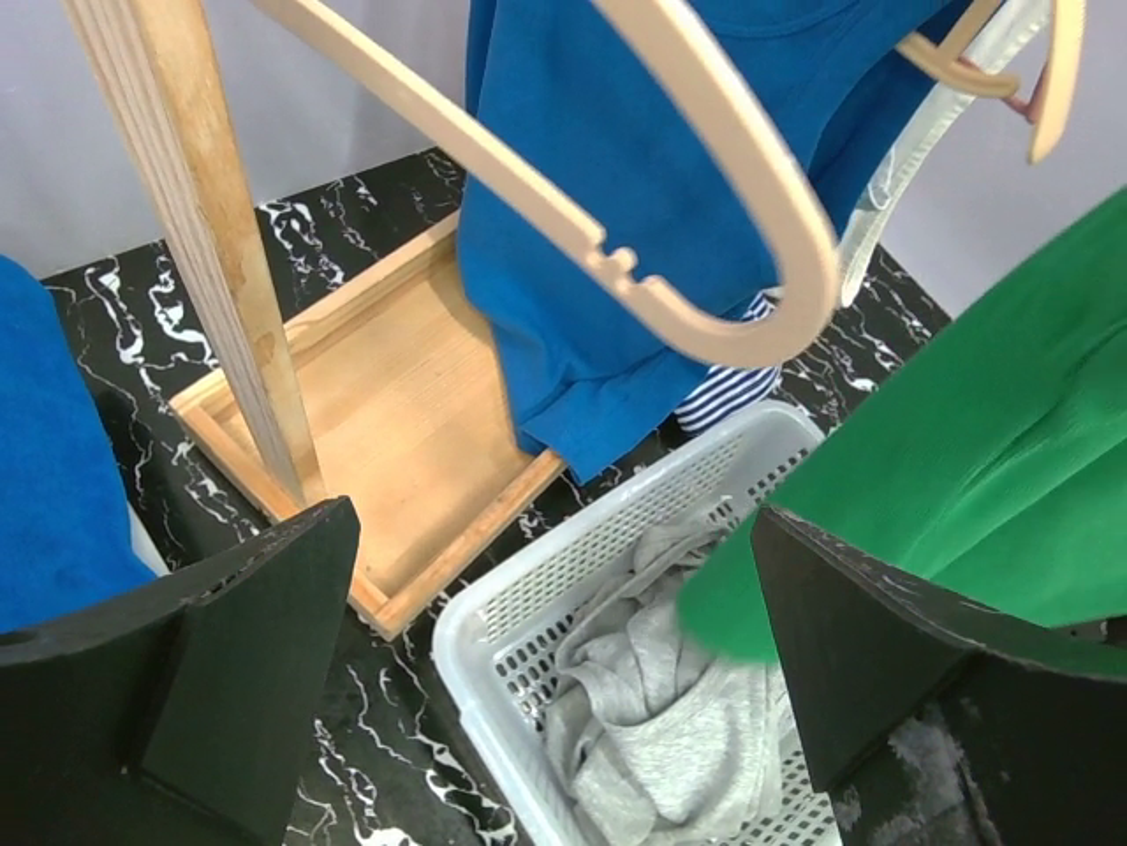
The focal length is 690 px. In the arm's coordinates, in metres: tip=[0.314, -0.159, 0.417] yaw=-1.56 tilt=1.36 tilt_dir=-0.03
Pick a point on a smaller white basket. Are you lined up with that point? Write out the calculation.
Smaller white basket: pixel (499, 633)
Spot straight below the gripper: (448, 691)
Error right in the picture ~ 0.039 m
Error up in the picture ~ 0.052 m
Picture right, in the arm's axes = (cos(yaw), sin(yaw)) = (cos(-1.56), sin(-1.56)) = (0.011, -1.000)
Picture up, in the arm's axes = (-sin(yaw), cos(yaw)) = (1.000, 0.011)
Move = error right * picture right + error up * picture up = 0.039 * (0.011, -1.000) + 0.052 * (1.000, 0.011) = (0.052, -0.038) m
New position = tip + move = (0.314, -0.159) + (0.052, -0.038) = (0.366, -0.197) m
Length of the move = sqrt(0.052**2 + (-0.038)**2) = 0.064 m
Lined up (within 0.02 m)? 0.064 >= 0.02, so no
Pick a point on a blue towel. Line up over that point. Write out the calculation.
Blue towel: pixel (557, 87)
Spot straight below the gripper: (448, 691)
Error right in the picture ~ 0.025 m
Error up in the picture ~ 0.352 m
Picture right, in the arm's axes = (cos(yaw), sin(yaw)) = (cos(-1.56), sin(-1.56)) = (0.011, -1.000)
Picture up, in the arm's axes = (-sin(yaw), cos(yaw)) = (1.000, 0.011)
Move = error right * picture right + error up * picture up = 0.025 * (0.011, -1.000) + 0.352 * (1.000, 0.011) = (0.352, -0.021) m
New position = tip + move = (0.314, -0.159) + (0.352, -0.021) = (0.666, -0.180) m
Length of the move = sqrt(0.352**2 + (-0.021)**2) = 0.353 m
Lined up before moving (within 0.02 m)? 0.353 >= 0.02, so no
